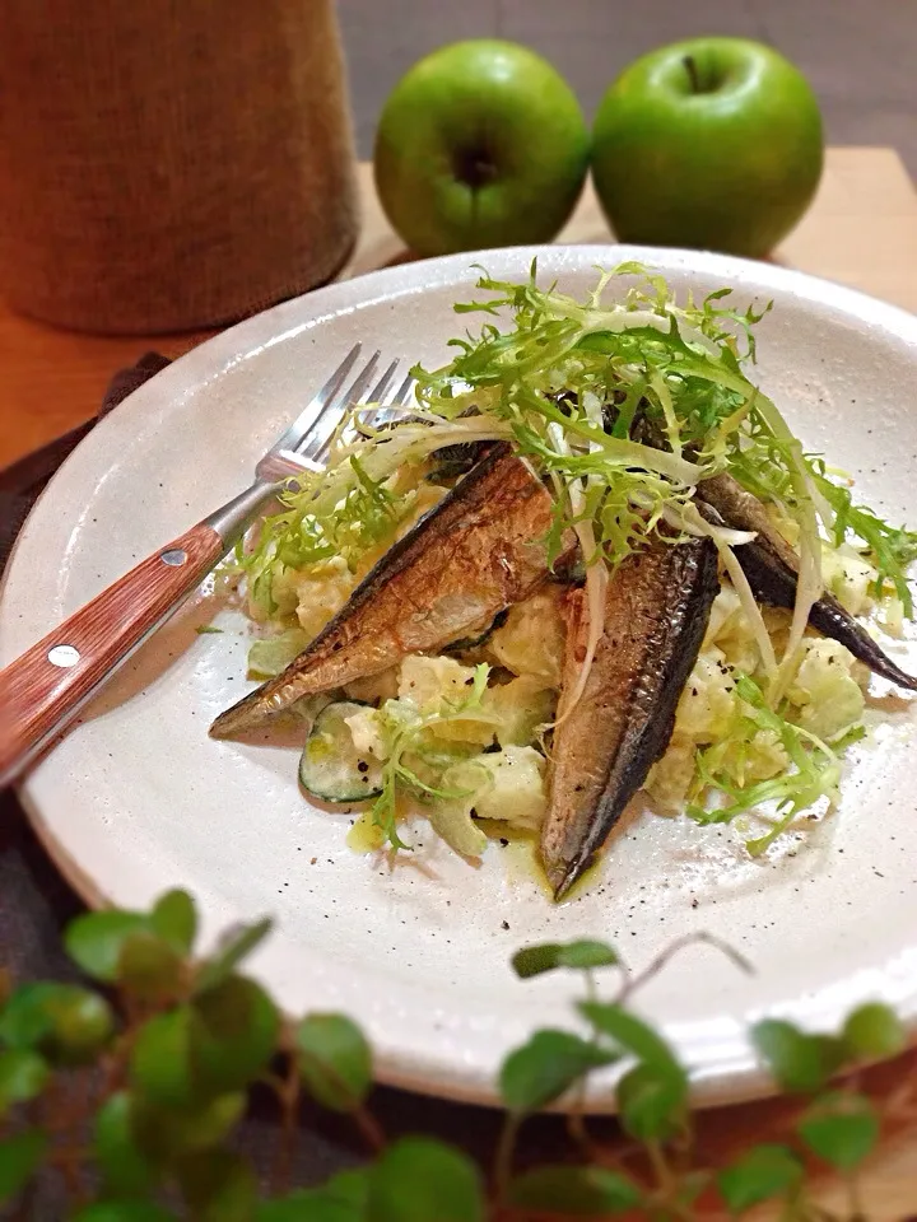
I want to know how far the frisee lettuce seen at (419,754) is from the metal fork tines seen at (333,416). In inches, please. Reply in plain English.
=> About 5in.
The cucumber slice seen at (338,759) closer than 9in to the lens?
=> No.
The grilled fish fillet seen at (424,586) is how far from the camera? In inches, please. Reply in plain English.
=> Approximately 17in.
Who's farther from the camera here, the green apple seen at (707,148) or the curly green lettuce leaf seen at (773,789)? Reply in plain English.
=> The green apple is deeper.
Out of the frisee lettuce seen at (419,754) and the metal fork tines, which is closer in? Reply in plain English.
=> The frisee lettuce is closer.
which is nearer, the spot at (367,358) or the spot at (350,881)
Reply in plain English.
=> It looks like the spot at (350,881) is nearer.
